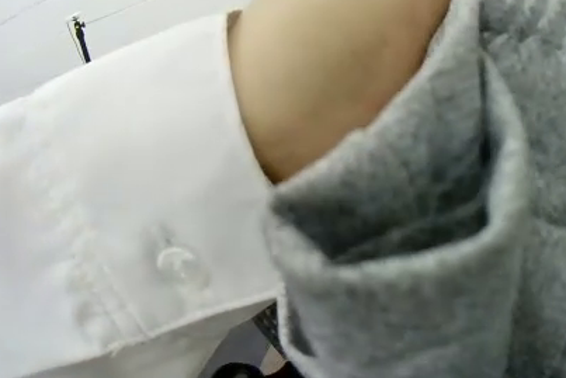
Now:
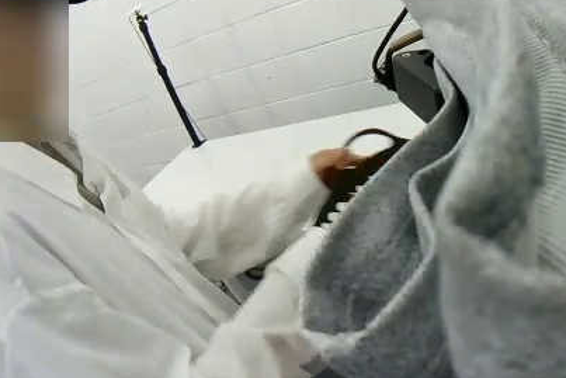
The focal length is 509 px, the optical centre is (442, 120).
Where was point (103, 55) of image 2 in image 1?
[43, 58]
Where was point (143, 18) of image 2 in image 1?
[81, 26]
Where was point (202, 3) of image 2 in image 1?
[141, 16]
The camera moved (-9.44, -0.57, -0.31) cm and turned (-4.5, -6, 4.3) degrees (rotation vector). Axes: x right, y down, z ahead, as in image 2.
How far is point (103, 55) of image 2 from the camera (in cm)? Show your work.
Same point in image 1: (43, 58)
Lens distortion: too large to triangulate
Depth by eye ~ 212.6 cm
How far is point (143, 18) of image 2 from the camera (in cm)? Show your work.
Same point in image 1: (81, 26)
Lens distortion: too large to triangulate
Depth by eye ~ 160.3 cm
